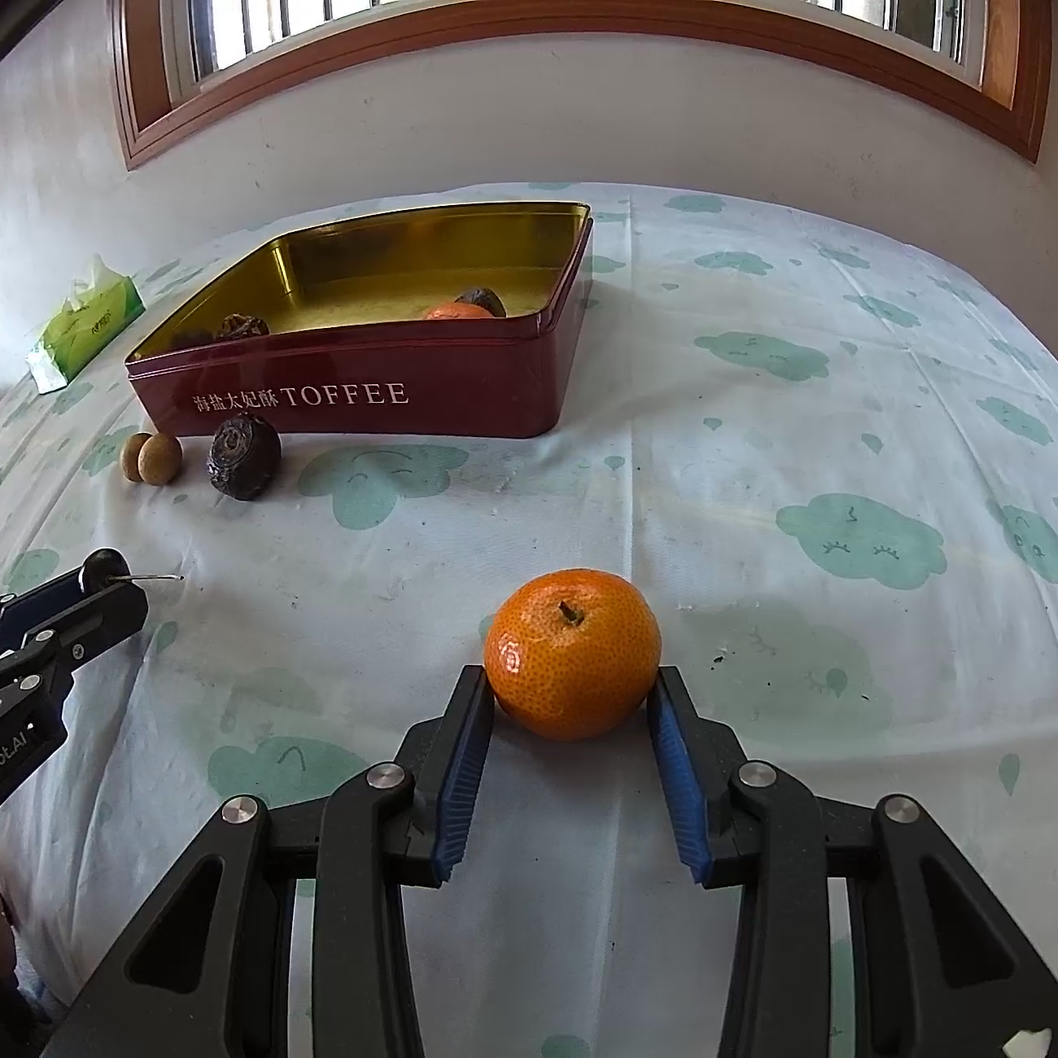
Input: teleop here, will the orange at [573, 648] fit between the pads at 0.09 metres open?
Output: yes
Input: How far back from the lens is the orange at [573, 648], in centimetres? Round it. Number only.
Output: 10
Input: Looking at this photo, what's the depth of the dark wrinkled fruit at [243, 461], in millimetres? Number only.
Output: 165
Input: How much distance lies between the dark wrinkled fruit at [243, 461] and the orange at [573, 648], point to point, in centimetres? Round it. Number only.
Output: 15
